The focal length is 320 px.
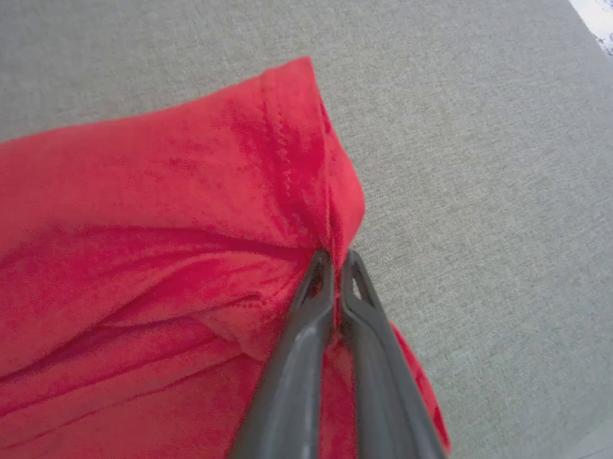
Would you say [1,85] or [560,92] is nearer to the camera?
[1,85]

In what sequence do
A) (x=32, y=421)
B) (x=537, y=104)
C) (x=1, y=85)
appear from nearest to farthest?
(x=32, y=421) → (x=1, y=85) → (x=537, y=104)

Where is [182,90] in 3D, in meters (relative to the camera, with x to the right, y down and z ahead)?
(-0.060, -0.068, 0.157)

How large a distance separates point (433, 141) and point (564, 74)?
0.364 ft

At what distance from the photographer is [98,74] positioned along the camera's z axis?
156mm

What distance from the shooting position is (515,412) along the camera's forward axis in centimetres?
14.1

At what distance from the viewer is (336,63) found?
0.569 ft

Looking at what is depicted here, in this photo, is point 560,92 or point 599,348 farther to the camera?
point 560,92

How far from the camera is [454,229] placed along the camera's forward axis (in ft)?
0.522

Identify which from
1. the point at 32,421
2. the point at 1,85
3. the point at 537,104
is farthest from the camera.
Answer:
the point at 537,104

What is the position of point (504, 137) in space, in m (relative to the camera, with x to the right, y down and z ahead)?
(0.115, -0.053, 0.175)

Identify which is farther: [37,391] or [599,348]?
[599,348]

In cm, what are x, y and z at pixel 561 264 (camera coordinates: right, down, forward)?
(13.7, 1.9, 16.0)

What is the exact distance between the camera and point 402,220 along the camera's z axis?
0.510 ft

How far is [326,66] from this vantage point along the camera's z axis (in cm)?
17.2

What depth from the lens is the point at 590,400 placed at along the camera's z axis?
14.6cm

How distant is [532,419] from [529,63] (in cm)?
20.5

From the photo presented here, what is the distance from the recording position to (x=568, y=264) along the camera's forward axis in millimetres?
160

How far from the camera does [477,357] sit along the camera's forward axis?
146 millimetres

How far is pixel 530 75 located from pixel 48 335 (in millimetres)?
280

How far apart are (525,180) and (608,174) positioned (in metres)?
0.056

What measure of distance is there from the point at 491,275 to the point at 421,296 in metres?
0.041

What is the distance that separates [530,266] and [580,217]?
4.6 centimetres
